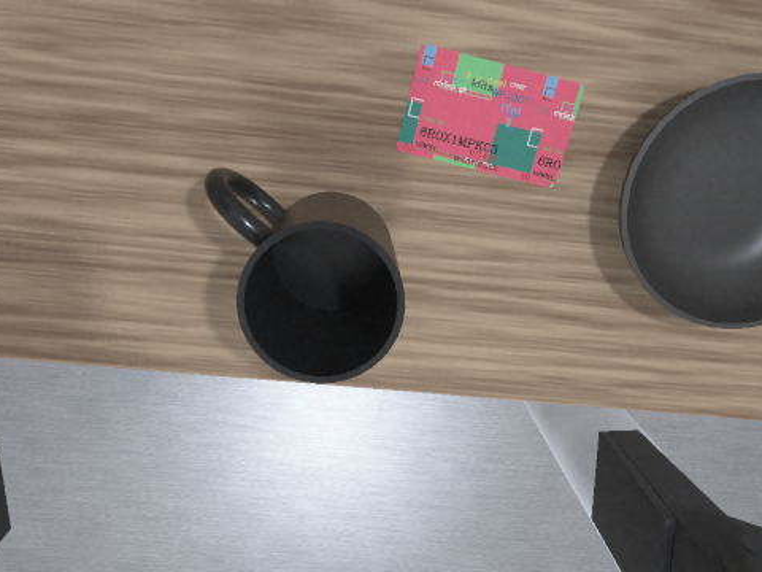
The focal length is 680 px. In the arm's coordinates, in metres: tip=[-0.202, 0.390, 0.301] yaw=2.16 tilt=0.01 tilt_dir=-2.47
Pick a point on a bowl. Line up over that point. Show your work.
Bowl: at (748, 200)
Where the gripper would land: (340, 228)
Gap right in the picture ≈ 0.215 m
Gap up in the picture ≈ 0.012 m
Picture right, in the arm's axes = (cos(yaw), sin(yaw)) = (cos(2.16), sin(2.16)) = (-0.556, 0.831)
Picture up, in the arm's axes = (-sin(yaw), cos(yaw)) = (-0.831, -0.556)
Move = gap right · picture right + gap up · picture up = 0.215 · (-0.556, 0.831) + 0.012 · (-0.831, -0.556) = (-0.130, 0.172) m
Goal = tip + move = (-0.202, 0.390) + (-0.130, 0.172) = (-0.332, 0.562) m
Length of the move = √((-0.130)² + 0.172²) = 0.216 m
Lined up to begin with (within 0.02 m)? 0.216 ≥ 0.02, so no
